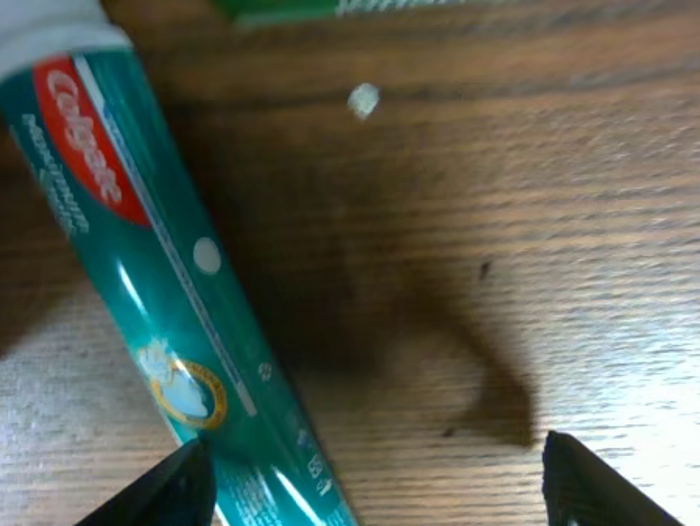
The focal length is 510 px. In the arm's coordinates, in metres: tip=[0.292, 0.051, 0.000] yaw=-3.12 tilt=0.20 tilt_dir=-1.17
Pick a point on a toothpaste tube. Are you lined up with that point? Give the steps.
Toothpaste tube: pixel (64, 78)
Going straight down, the gripper lands at: (370, 431)
Error right in the image ≈ -0.044 m
Error up in the image ≈ 0.067 m
Image right, in the arm's axes = (cos(yaw), sin(yaw)) = (cos(-3.12), sin(-3.12)) = (-1.000, -0.022)
Image up, in the arm's axes = (-sin(yaw), cos(yaw)) = (0.022, -1.000)
Move = error right · image right + error up · image up = -0.044 · (-1.000, -0.022) + 0.067 · (0.022, -1.000) = (0.045, -0.066) m
Target = tip + move = (0.292, 0.051) + (0.045, -0.066) = (0.337, -0.015) m
Distance to move = √(0.045² + (-0.066)²) = 0.080 m
Lined up (within 0.02 m)? 0.080 ≥ 0.02, so no
